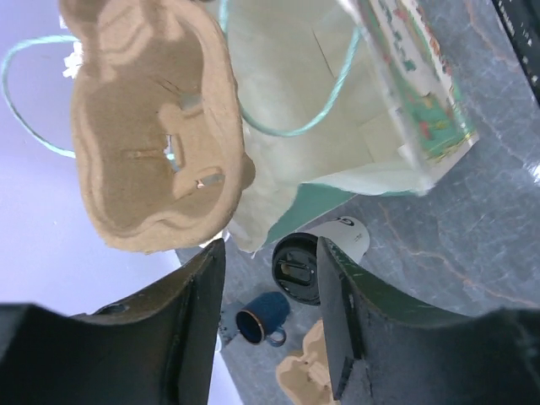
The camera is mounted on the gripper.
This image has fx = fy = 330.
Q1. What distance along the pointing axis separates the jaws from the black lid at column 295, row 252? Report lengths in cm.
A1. about 11.0 cm

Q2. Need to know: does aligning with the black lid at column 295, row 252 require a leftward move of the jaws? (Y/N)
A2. N

